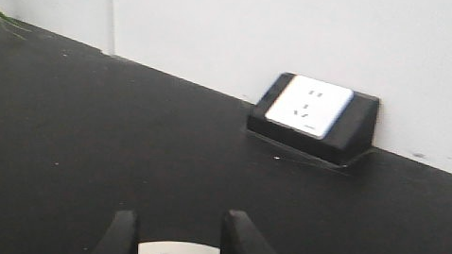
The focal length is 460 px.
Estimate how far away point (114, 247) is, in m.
0.10
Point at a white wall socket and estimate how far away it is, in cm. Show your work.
Position in the image: (310, 104)
Edges: (281, 94), (338, 115)
Span in the image = sqrt((338 - 281)^2 + (115 - 94)^2) = 61 px
Real span: about 8.7 cm
Distance = focal length * real span / span in the image = 460 * 8.7 / 61 = 65.6 cm
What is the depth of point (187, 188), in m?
0.53
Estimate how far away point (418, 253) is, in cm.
43.7
